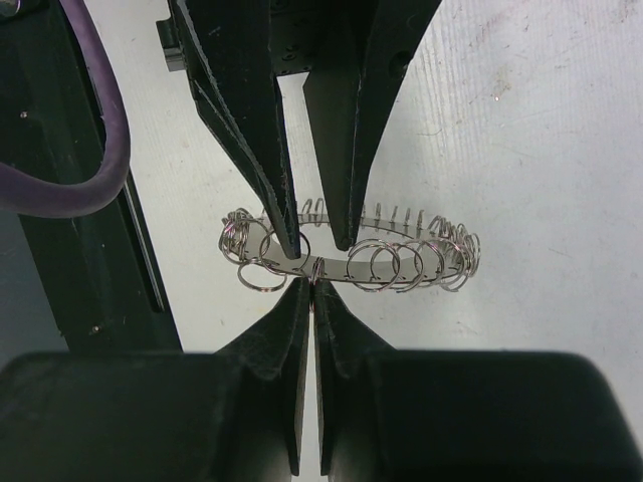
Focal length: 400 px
### what is distance of the surface at (346, 353) to the camera
[1] 33.9 cm [2] 16.3 cm [3] 3.8 cm [4] 7.9 cm
4

### what is distance of the surface at (248, 36) to the camera
[1] 4.6 cm [2] 2.2 cm [3] 9.5 cm
3

### what is distance of the surface at (62, 116) to the camera
[1] 58.4 cm [2] 84.8 cm [3] 27.7 cm [4] 40.2 cm
4

### what is distance of the surface at (88, 241) to the camera
[1] 86.8 cm [2] 42.8 cm [3] 21.1 cm [4] 10.4 cm
2

### what is distance of the surface at (609, 272) to the camera
[1] 32.1 cm [2] 7.6 cm [3] 12.3 cm [4] 19.9 cm
1

